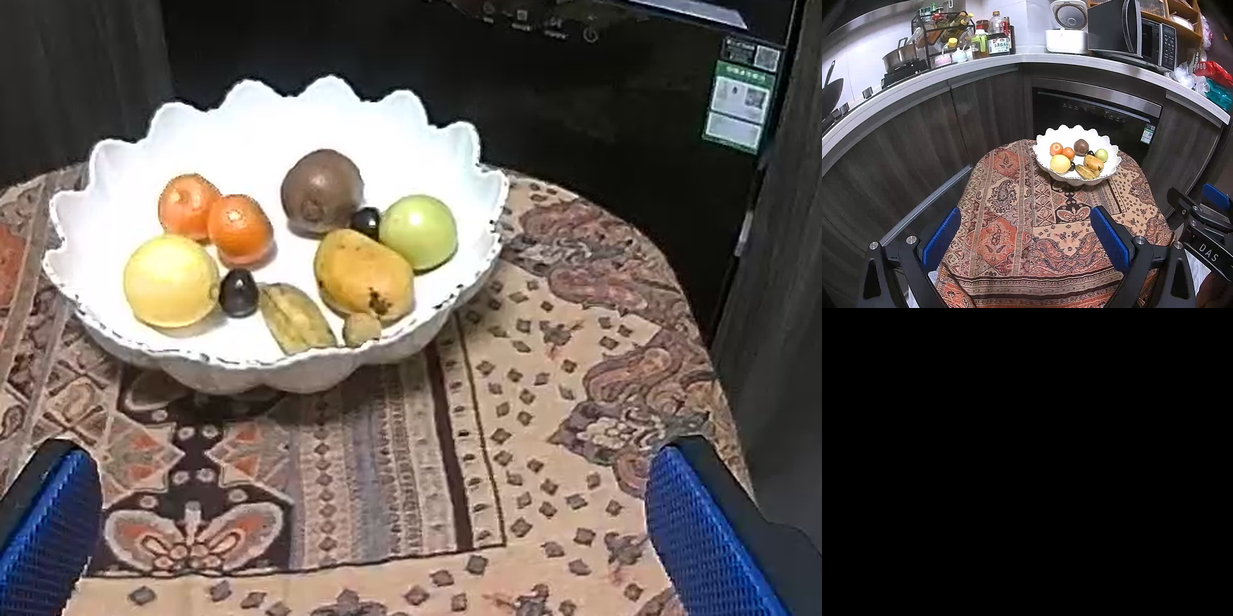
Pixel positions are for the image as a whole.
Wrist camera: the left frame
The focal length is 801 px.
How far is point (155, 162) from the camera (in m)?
0.562
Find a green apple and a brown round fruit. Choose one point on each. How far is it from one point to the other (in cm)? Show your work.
Green apple: at (420, 232), depth ≈ 48.7 cm
Brown round fruit: at (322, 190), depth ≈ 52.1 cm
Offset in the image plane ≈ 6.7 cm
Depth offset = 52.1 - 48.7 = 3.4 cm
Distance = √(offset in the image plane² + depth offset²) = √(6.7² + 3.4²) = 7.5 cm
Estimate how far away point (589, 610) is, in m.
0.326
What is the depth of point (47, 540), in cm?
9.3
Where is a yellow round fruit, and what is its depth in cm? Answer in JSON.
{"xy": [170, 281], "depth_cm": 45.3}
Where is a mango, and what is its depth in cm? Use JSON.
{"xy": [364, 275], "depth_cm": 46.3}
